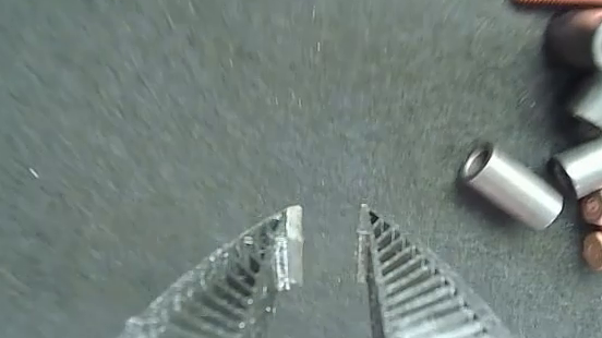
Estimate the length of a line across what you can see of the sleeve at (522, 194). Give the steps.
Physical size ≈ 3.6 cm
Edges: (469, 156), (555, 218)
Apparent size = √((555 − 469)² + (218 − 156)²) = 106 px
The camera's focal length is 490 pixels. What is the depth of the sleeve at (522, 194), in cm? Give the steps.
Distance = focal length × physical size ÷ apparent size = 490 × 3.6 ÷ 106 = 16.6 cm
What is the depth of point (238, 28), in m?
0.155
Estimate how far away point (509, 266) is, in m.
0.182
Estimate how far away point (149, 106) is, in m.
0.162
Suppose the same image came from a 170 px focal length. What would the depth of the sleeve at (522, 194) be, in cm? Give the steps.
Distance = focal length × physical size ÷ apparent size = 170 × 3.6 ÷ 106 = 5.8 cm
